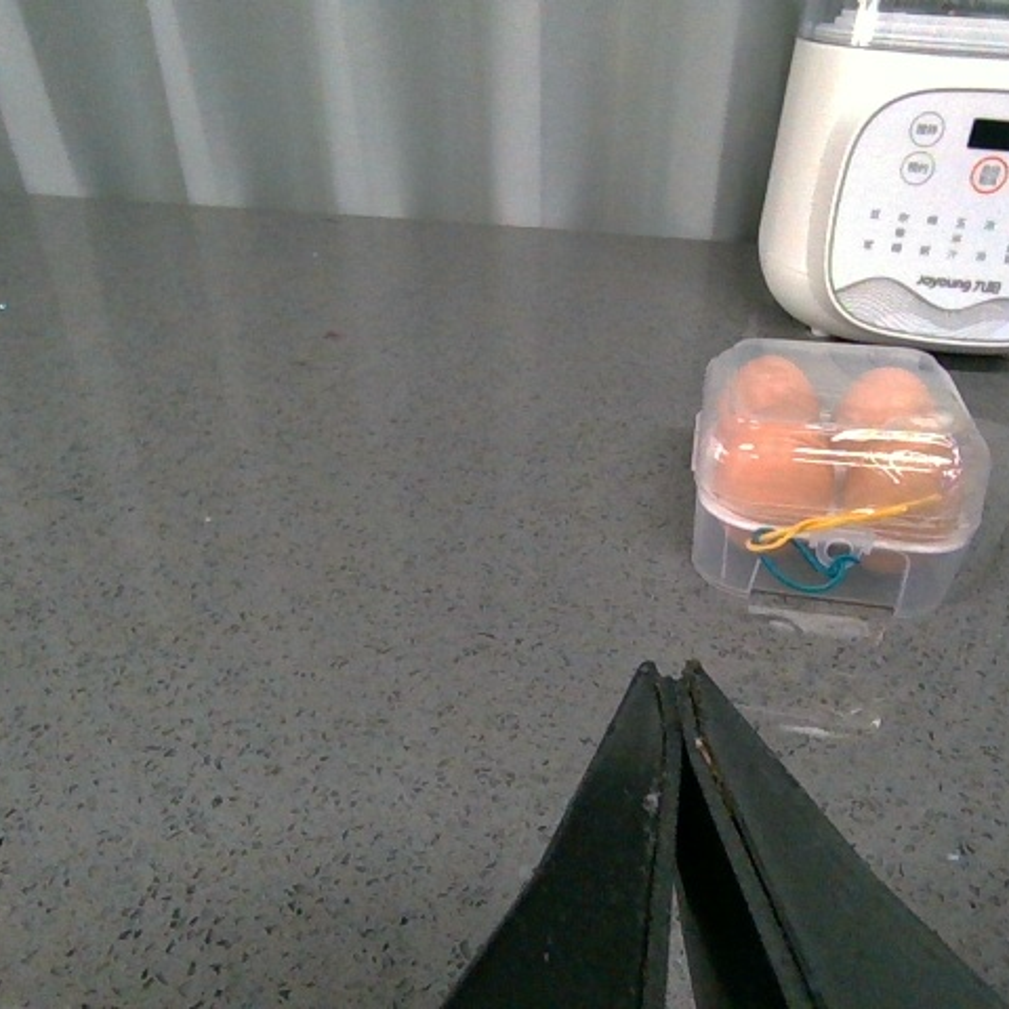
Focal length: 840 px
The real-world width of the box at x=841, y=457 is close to 4in.
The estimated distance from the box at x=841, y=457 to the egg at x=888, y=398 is 2in.
